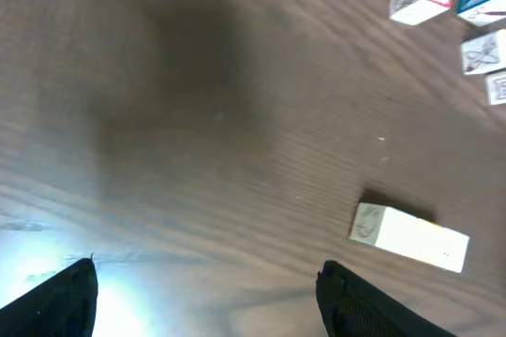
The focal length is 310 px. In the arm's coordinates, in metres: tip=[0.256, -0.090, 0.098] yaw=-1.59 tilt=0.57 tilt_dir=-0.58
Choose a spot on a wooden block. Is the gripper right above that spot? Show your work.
Wooden block: pixel (483, 50)
Where the gripper would land: (152, 223)
Error right in the image ~ 0.284 m
Error up in the image ~ 0.145 m
Image right, in the arm's axes = (cos(yaw), sin(yaw)) = (cos(-1.59), sin(-1.59)) = (-0.019, -1.000)
Image up, in the arm's axes = (-sin(yaw), cos(yaw)) = (1.000, -0.019)
Move = error right * image right + error up * image up = 0.284 * (-0.019, -1.000) + 0.145 * (1.000, -0.019) = (0.140, -0.287) m
New position = tip + move = (0.256, -0.090) + (0.140, -0.287) = (0.396, -0.377) m
Distance to move = sqrt(0.140**2 + (-0.287)**2) = 0.319 m
Lined up (within 0.02 m)? 0.319 >= 0.02, so no
